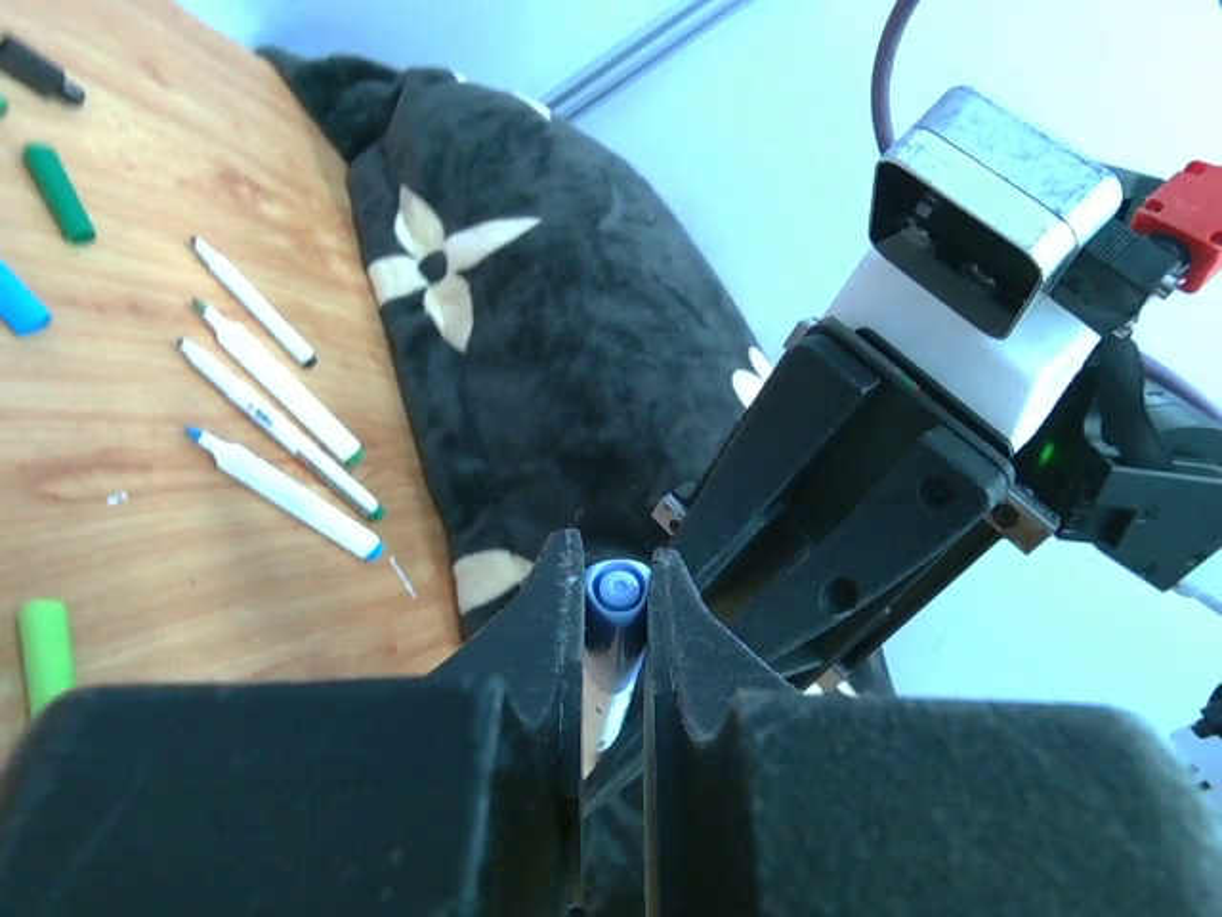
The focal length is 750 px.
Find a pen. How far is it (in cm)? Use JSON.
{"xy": [239, 392], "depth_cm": 34.9}
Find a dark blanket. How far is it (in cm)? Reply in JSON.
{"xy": [569, 342], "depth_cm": 47.4}
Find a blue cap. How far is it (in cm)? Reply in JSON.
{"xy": [23, 314], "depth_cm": 26.7}
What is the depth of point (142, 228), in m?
0.35
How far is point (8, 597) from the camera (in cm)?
22.5
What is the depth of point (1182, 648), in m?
0.67
